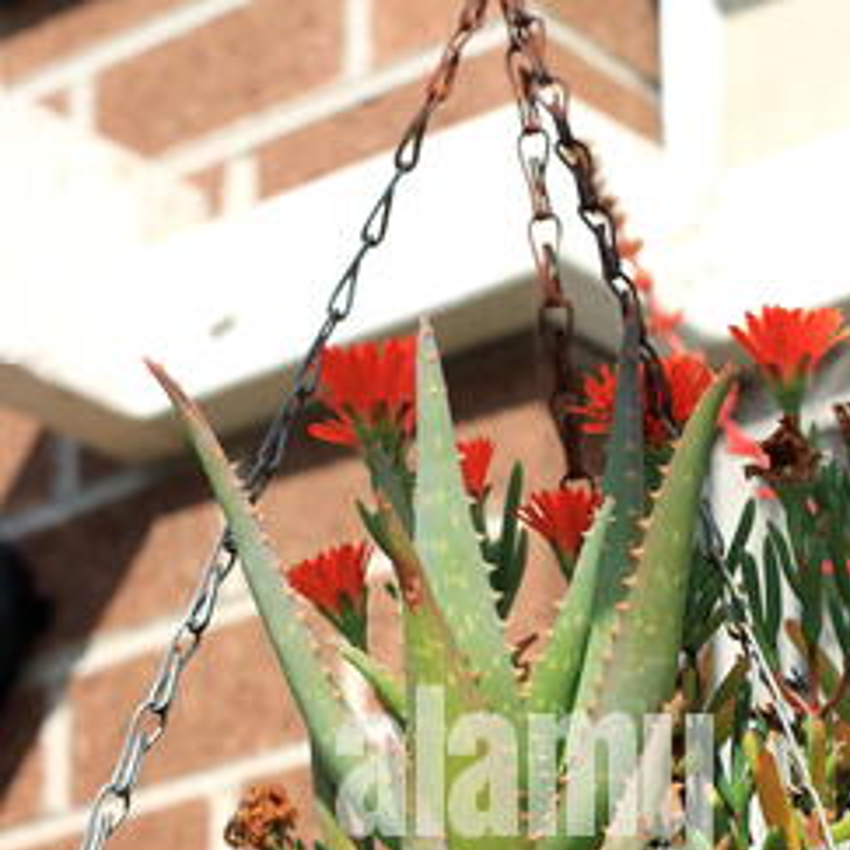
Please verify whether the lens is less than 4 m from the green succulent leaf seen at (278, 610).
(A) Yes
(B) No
(A) Yes
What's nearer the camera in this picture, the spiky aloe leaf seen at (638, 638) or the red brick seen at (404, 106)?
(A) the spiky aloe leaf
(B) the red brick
(A) the spiky aloe leaf
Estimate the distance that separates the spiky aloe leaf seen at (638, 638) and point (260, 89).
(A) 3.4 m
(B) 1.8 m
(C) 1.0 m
(C) 1.0 m
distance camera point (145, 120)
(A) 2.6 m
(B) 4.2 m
(A) 2.6 m
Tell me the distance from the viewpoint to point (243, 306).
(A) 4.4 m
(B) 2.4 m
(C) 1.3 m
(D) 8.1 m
(B) 2.4 m
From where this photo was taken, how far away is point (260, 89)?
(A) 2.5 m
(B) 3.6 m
(A) 2.5 m
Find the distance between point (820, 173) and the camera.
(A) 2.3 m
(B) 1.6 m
(A) 2.3 m
